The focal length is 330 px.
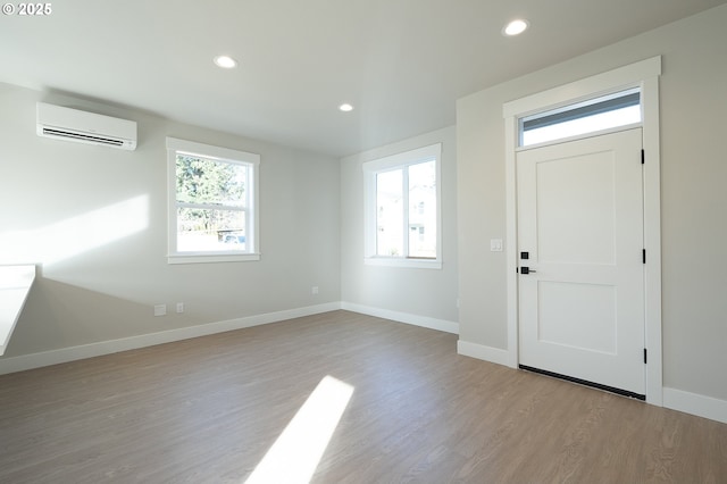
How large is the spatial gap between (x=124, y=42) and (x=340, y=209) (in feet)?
12.9

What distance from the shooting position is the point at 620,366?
263 cm

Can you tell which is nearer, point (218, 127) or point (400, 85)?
point (400, 85)

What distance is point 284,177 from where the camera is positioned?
5.33m

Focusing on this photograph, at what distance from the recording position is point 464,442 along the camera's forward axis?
2.00 metres

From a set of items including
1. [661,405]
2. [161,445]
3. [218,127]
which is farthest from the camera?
[218,127]

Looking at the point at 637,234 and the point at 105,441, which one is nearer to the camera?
the point at 105,441

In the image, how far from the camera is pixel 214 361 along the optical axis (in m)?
3.43

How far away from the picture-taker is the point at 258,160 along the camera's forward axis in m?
4.98

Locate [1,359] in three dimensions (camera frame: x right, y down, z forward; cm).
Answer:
(-339, 110, 311)

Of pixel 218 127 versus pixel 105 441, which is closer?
pixel 105 441

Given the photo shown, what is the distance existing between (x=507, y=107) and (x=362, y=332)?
3.16 meters

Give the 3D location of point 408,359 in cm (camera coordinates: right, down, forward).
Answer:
(47, 122, 346)

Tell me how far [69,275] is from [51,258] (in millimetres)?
231

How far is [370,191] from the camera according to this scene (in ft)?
18.6

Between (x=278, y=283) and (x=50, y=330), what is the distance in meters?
2.64

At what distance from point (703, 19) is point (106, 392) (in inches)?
207

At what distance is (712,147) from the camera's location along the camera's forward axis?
2.27 meters

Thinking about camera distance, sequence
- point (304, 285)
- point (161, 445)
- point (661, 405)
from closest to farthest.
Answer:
point (161, 445) < point (661, 405) < point (304, 285)

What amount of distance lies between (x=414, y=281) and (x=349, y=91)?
2.77 m

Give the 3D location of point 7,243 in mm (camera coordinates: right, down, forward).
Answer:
(-3418, 16, 3186)

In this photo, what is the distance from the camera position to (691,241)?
7.70 feet

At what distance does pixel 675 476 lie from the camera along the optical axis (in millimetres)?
1709
